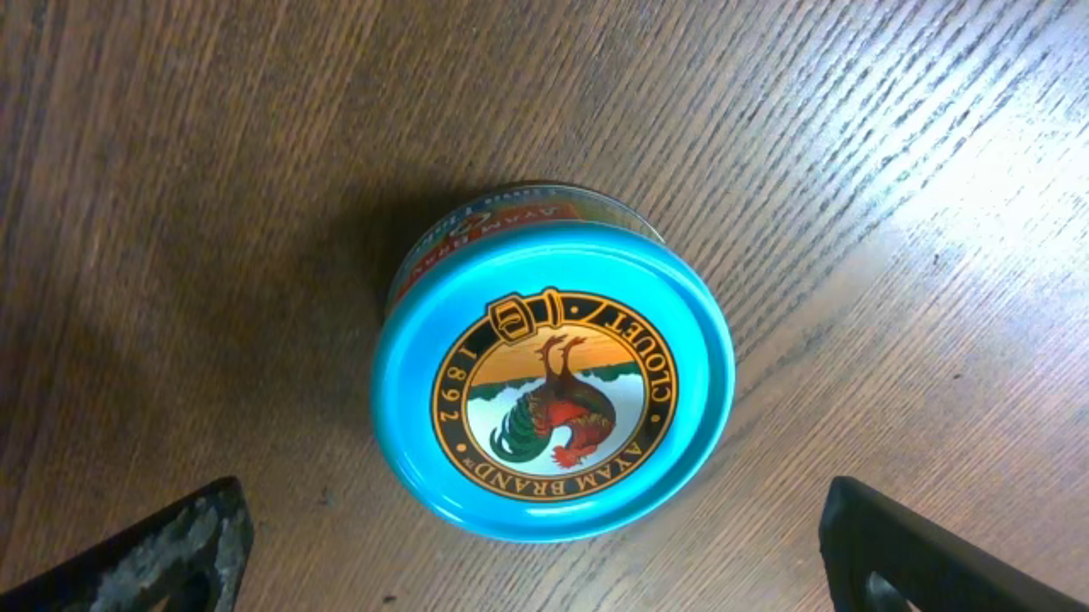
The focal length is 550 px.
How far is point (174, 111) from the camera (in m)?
0.109
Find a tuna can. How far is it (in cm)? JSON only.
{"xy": [553, 379], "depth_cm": 10.8}
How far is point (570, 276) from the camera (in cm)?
9.8
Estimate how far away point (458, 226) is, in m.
0.110
